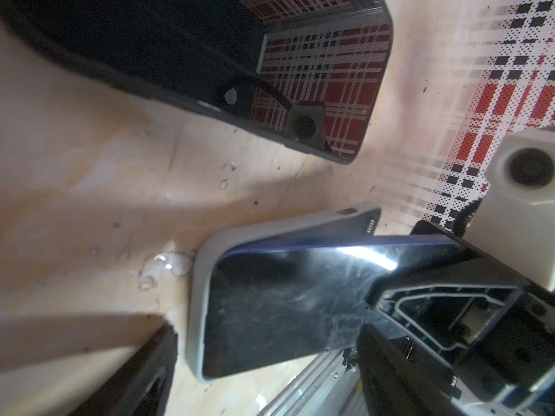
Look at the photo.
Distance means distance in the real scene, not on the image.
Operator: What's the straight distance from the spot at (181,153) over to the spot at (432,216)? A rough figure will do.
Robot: roughly 761mm
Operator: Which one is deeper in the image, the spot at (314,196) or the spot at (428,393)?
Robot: the spot at (314,196)
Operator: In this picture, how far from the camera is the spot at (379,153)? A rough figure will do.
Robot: roughly 212mm
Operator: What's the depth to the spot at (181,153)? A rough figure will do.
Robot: roughly 73mm
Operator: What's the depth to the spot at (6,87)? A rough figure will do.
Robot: roughly 42mm
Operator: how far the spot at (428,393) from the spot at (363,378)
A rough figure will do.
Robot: roughly 32mm
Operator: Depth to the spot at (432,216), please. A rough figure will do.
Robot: roughly 678mm
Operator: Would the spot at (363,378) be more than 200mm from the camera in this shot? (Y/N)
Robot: N
